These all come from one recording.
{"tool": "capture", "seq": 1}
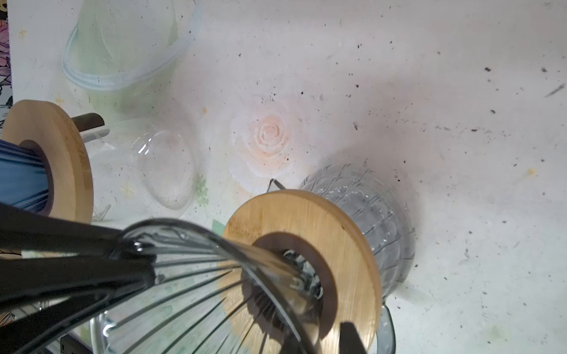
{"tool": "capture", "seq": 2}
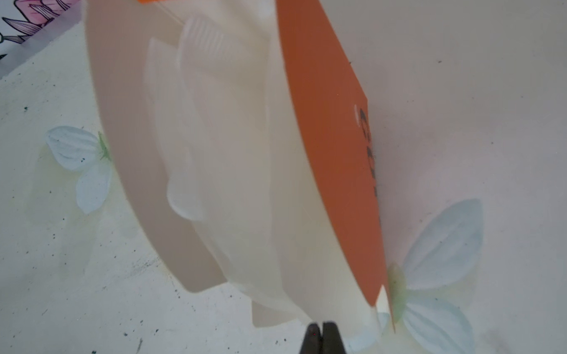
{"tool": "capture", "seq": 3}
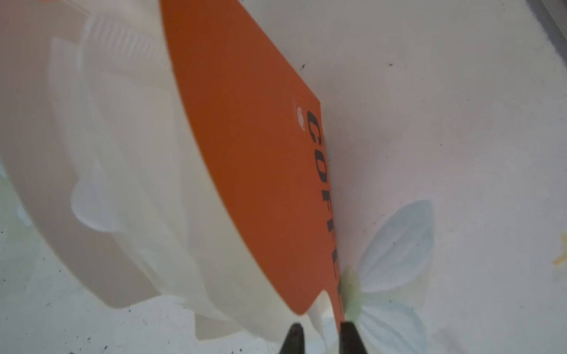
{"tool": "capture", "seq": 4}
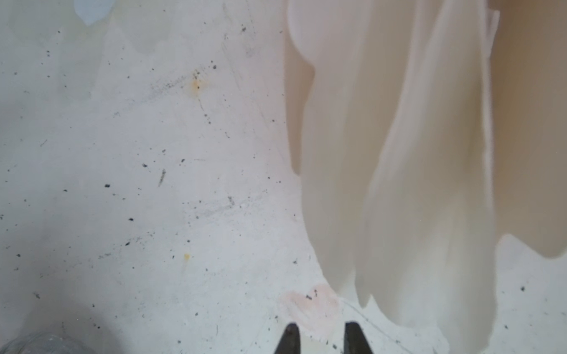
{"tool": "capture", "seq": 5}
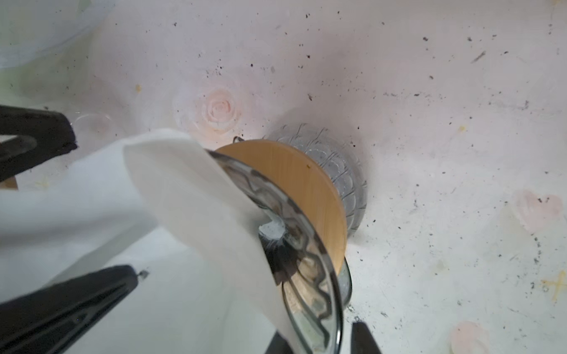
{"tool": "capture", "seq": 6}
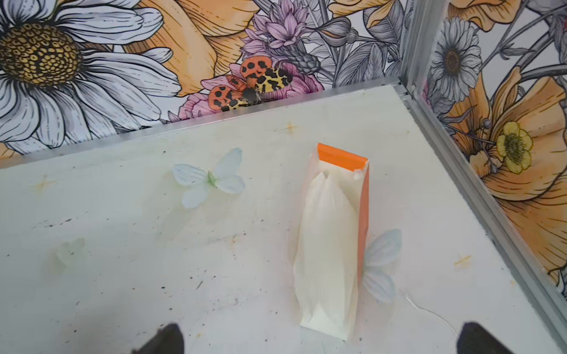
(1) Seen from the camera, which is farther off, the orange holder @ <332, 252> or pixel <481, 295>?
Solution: pixel <481, 295>
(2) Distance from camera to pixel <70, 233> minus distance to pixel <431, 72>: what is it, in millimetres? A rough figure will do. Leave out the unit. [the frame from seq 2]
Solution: 90
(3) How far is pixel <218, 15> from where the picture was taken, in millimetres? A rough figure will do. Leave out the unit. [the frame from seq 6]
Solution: 419
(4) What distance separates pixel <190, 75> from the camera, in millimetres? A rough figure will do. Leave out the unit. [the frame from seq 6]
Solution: 481
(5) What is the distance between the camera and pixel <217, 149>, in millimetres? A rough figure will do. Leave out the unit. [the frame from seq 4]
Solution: 182
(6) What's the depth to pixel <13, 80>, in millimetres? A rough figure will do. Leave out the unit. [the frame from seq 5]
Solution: 346
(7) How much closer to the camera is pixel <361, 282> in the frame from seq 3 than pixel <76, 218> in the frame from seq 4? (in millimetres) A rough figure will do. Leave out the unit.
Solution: 54
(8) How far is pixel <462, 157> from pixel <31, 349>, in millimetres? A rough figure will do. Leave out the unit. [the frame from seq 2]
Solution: 358
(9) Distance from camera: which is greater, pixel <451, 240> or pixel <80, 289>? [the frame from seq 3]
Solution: pixel <80, 289>
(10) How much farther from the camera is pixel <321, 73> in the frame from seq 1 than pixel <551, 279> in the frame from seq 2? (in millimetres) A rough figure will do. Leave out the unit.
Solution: 110
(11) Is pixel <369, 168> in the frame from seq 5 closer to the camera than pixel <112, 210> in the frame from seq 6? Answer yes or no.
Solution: Yes.
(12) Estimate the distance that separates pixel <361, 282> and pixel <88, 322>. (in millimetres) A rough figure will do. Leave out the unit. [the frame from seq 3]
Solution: 193
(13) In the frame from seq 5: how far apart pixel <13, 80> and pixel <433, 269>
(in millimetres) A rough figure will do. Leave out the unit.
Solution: 471
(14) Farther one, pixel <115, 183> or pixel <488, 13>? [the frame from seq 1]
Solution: pixel <115, 183>
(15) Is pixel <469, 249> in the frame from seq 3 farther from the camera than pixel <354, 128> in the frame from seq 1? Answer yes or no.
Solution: No.
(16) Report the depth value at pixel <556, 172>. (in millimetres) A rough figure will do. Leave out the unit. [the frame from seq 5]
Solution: 193
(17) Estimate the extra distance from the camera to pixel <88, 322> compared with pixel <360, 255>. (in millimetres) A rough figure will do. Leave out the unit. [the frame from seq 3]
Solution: 52
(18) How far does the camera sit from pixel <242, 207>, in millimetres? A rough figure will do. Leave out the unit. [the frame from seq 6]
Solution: 395
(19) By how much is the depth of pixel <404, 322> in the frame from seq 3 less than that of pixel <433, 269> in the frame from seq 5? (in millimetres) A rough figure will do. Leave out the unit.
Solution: 85
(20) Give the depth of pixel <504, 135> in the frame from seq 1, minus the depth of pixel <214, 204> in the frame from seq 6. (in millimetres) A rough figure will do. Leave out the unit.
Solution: -230
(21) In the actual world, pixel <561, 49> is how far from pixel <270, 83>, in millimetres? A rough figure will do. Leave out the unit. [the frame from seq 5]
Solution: 224
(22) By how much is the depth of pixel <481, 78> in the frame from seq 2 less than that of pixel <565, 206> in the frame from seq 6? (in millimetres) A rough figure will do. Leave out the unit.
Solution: 126
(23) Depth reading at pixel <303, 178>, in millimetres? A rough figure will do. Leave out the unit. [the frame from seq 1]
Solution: 266
